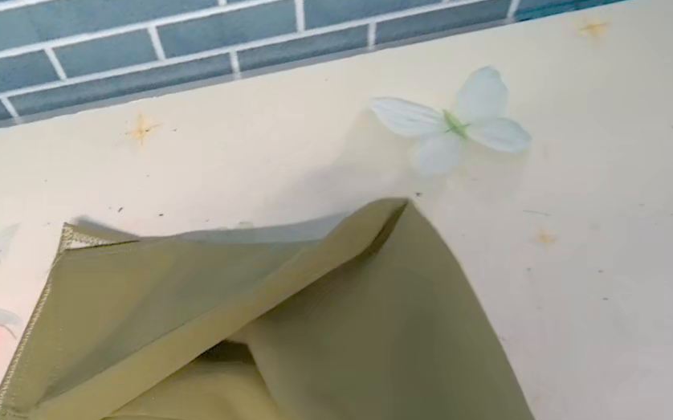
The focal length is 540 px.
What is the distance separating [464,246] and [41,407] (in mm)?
295

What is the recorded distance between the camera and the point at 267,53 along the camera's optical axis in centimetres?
49.8

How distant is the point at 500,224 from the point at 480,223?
13 mm

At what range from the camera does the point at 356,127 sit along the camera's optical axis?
1.459 feet

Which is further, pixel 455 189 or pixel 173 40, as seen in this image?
pixel 173 40

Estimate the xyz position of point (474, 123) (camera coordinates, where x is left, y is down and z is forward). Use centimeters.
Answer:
(-10.0, -6.1, 44.4)

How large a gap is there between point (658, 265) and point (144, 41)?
41.0 cm

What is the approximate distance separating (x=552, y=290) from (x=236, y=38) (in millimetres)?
311

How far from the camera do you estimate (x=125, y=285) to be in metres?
0.37

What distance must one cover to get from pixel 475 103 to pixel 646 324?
0.19m

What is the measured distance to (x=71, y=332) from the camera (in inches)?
13.78

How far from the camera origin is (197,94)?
46.5 cm

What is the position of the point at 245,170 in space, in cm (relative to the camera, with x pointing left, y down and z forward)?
(7.4, -2.8, 42.3)

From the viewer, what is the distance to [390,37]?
1.705ft

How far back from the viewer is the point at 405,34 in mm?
521

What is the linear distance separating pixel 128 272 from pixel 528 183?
291 mm

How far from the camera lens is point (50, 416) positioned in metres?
0.30

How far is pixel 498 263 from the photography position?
1.258ft

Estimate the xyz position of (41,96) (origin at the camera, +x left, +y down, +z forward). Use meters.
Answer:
(0.278, -0.099, 0.474)

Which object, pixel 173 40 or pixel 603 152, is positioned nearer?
pixel 603 152
